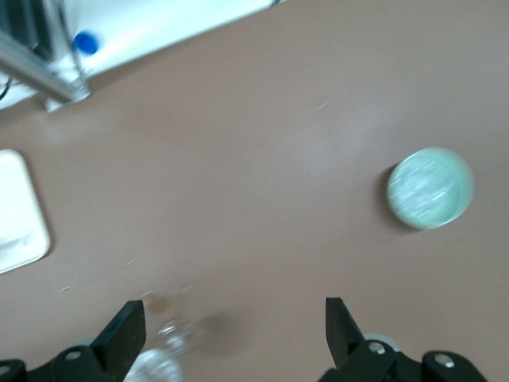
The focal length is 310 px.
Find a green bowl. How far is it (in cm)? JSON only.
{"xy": [430, 187], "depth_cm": 55.9}
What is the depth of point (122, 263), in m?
0.585
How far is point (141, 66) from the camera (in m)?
0.601
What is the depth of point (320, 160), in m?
0.591
